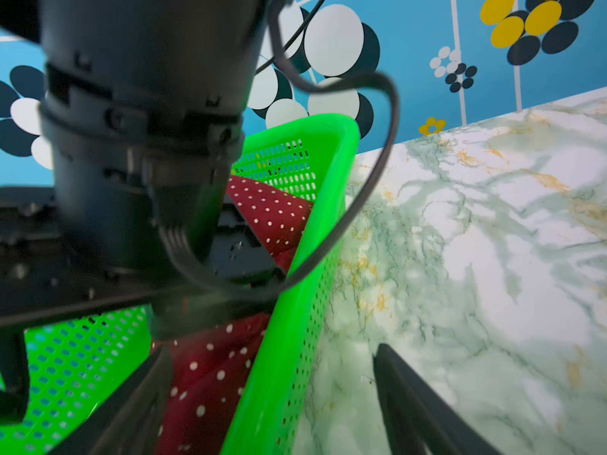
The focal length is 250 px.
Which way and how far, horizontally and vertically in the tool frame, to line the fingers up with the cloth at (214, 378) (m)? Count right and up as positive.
(-0.028, -0.046)
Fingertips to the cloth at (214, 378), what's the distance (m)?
0.058
